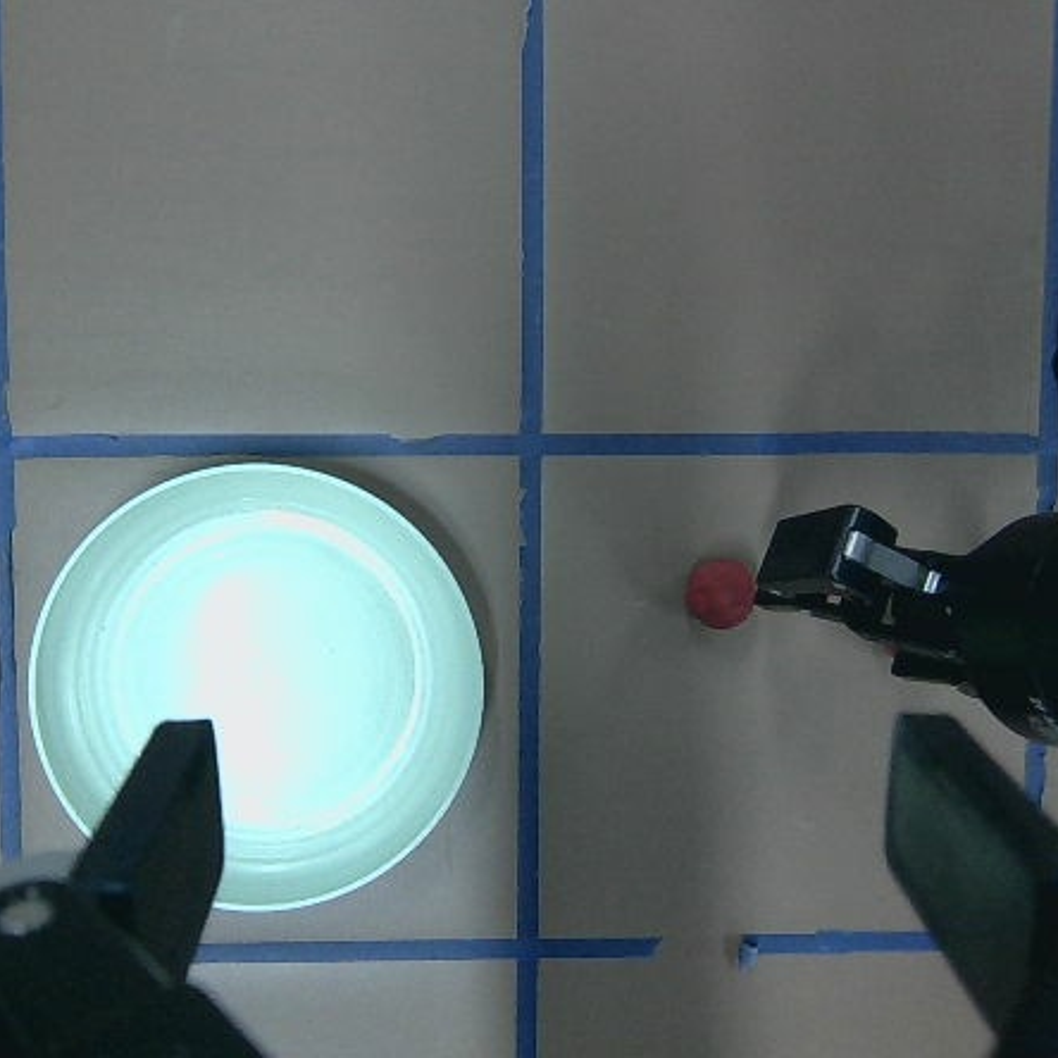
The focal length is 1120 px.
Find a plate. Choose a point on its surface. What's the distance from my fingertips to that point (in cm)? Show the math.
Where the fingertips would meet: pixel (552, 752), depth ≈ 15.9 cm
Plate: pixel (258, 682), depth ≈ 50.3 cm
Ahead = object depth - fingertip depth = 50.3 - 15.9 = 34.4 cm
Right of the fingertips ≈ -10.8 cm
Down from the fingertips ≈ 5.2 cm
Total distance = √(ahead² + right² + down²) = √(34.4² + (-10.8)² + 5.2²) = 36.4 cm
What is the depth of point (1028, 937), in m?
0.111
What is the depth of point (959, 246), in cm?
50.7
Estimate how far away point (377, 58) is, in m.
0.493
